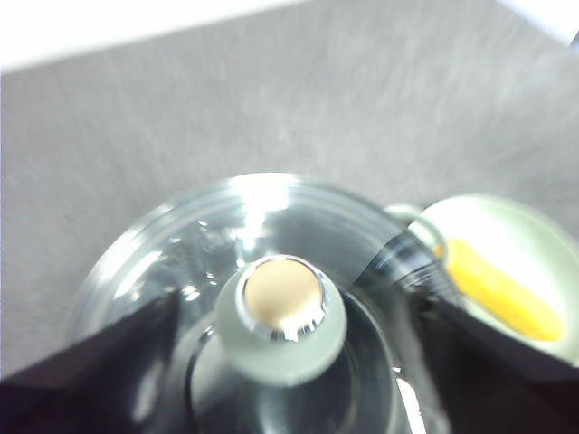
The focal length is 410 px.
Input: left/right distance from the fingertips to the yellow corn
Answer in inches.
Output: 7.3 in right
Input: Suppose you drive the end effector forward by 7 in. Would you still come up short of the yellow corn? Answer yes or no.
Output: Yes
